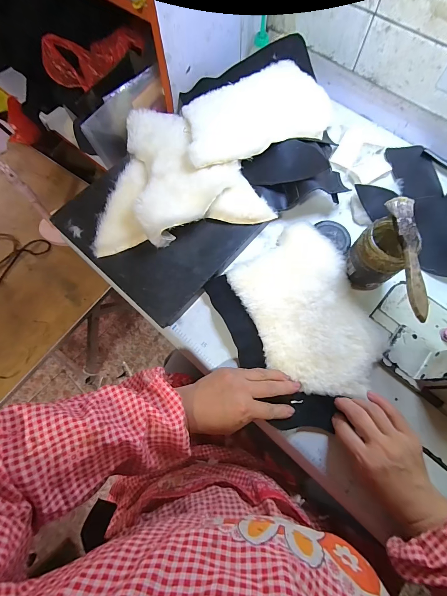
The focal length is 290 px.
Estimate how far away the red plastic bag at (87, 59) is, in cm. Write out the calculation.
Opposite edges: (42, 59), (143, 49)
Physical size ≈ 20.2 cm
Apparent size = √((143 − 42)² + (59 − 49)²) = 101 px
Distance from the camera = focal length × physical size ÷ apparent size = 290 × 20.2 ÷ 101 = 58.0 cm
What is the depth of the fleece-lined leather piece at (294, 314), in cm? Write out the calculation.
Opposite edges: (250, 259), (331, 432)
Physical size ≈ 25.7 cm
Apparent size = √((331 − 250)² + (432 − 259)²) = 191 px
Distance from the camera = focal length × physical size ÷ apparent size = 290 × 25.7 ÷ 191 = 39.0 cm
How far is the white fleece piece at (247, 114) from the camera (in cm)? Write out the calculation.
Opposite edges: (189, 132), (328, 95)
Physical size ≈ 22.2 cm
Apparent size = √((328 − 189)² + (132 − 95)²) = 144 px
Distance from the camera = focal length × physical size ÷ apparent size = 290 × 22.2 ÷ 144 = 44.7 cm
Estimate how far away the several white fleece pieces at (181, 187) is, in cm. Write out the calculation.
Opposite edges: (99, 217), (276, 217)
Physical size ≈ 26.7 cm
Apparent size = 276 − 99 = 177 px
Distance from the camera = focal length × physical size ÷ apparent size = 290 × 26.7 ÷ 177 = 43.7 cm
